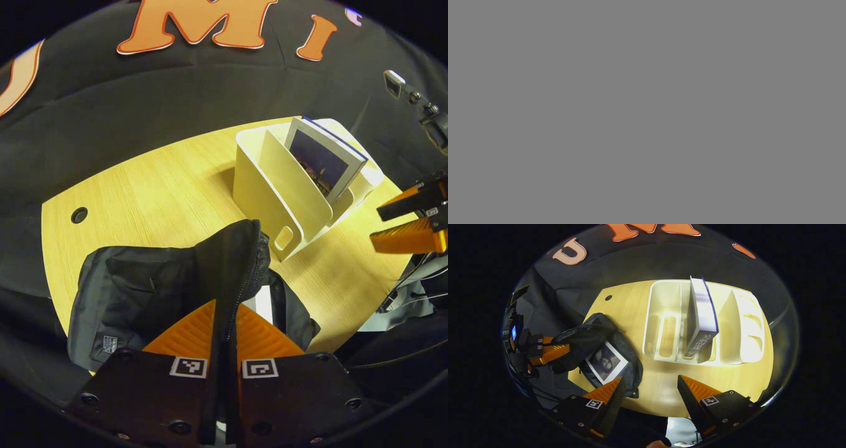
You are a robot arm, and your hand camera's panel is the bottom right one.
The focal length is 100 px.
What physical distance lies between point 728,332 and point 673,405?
0.32 m

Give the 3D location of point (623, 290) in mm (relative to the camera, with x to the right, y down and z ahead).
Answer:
(-160, -365, 577)

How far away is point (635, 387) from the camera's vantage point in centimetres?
31.1

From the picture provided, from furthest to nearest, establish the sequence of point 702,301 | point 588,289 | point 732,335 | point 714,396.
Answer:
point 588,289
point 732,335
point 702,301
point 714,396

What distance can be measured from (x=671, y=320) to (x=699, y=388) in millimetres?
332

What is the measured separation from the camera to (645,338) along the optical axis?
0.24 m

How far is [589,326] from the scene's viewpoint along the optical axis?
0.834 ft

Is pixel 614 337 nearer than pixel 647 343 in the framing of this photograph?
No

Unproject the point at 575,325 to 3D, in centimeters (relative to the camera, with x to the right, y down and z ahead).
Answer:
(-69.2, -13.8, 75.0)

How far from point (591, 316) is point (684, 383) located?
52.5 cm

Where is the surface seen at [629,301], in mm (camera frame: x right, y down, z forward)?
(-105, -237, 512)

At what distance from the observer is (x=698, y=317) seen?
4.91 inches

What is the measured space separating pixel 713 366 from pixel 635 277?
25.53 inches

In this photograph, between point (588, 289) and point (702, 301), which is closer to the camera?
point (702, 301)

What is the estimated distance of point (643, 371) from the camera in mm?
335

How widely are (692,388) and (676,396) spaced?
0.731 feet

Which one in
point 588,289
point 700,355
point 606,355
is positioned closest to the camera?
point 700,355

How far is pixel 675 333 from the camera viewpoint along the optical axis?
1.165ft

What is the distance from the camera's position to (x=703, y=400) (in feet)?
0.20

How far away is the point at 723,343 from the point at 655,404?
12.88 inches

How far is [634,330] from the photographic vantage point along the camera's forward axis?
1.375 feet

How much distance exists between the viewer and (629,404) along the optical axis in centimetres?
29.5

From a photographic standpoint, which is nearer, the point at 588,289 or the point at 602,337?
the point at 602,337
